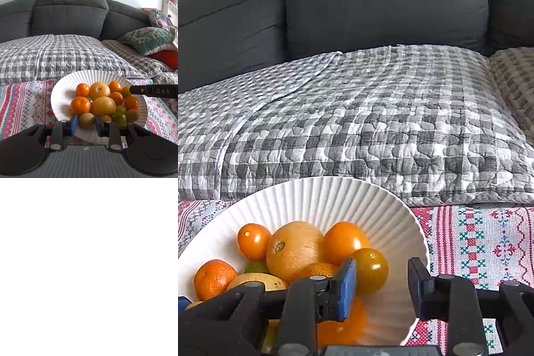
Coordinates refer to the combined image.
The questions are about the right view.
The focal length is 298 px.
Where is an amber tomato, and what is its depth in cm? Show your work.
Location: (370, 270)
Opposite edges: (368, 247), (374, 294)
Span in pixels = √((374 − 368)² + (294 − 247)²) = 47 px
Actual span ≈ 2.9 cm
Distance from the camera = focal length × actual span / span in pixels = 298 × 2.9 / 47 = 18.4 cm
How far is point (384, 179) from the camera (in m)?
0.274
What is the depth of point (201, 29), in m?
0.765
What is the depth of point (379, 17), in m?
0.625
